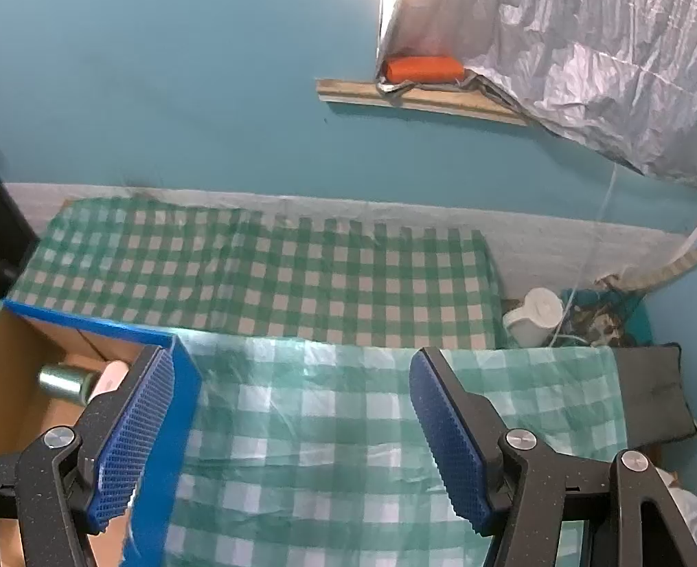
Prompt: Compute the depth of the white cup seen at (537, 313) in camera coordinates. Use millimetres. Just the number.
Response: 1053

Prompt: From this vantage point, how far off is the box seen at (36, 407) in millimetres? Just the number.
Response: 399

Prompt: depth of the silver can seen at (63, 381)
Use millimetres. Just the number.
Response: 384

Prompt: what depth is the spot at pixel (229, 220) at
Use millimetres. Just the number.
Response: 991

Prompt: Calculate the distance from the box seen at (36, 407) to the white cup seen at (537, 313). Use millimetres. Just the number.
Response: 1098

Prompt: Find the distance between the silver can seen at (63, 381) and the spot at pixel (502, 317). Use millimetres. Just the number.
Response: 985

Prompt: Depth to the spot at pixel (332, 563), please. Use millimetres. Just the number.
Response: 353

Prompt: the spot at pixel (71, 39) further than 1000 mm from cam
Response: no

